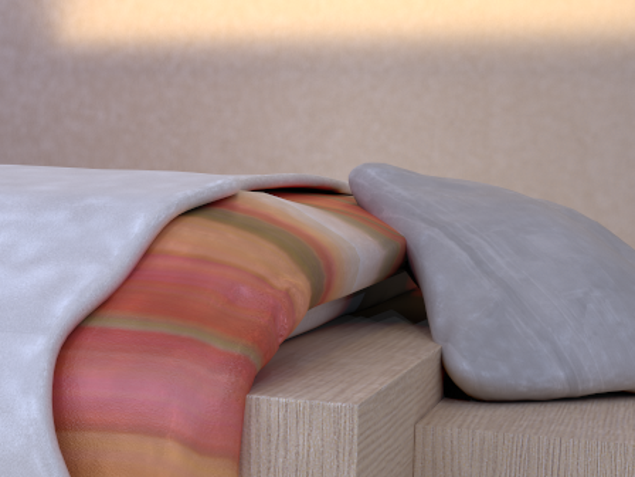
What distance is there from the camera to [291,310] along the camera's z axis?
39.7 inches

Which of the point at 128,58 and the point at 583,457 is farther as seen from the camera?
the point at 128,58

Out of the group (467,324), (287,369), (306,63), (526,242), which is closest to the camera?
(287,369)

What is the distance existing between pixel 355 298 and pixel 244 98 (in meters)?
2.82

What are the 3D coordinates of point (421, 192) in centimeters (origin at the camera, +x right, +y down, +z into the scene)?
(12, -6, 151)

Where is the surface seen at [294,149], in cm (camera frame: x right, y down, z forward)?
(-8, -29, 413)

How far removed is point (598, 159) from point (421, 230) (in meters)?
2.59

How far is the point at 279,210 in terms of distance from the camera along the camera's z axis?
119cm

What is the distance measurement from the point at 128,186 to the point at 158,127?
3164mm

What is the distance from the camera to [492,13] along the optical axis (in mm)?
3940

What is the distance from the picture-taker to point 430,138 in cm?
401

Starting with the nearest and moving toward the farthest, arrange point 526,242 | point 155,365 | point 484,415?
point 155,365
point 484,415
point 526,242

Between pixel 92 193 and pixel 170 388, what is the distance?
26cm

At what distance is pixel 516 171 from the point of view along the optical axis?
3.94m

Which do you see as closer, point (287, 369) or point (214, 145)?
point (287, 369)

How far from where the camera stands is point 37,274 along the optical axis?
1.00 m

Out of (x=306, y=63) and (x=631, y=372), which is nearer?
(x=631, y=372)

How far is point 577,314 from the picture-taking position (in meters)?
1.27

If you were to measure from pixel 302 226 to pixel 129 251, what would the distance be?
21 cm

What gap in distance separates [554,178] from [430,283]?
8.79 feet

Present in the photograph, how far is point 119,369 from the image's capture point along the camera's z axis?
922 millimetres

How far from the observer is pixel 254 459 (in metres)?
0.92

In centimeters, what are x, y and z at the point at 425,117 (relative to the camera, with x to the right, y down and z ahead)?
(34, -39, 401)
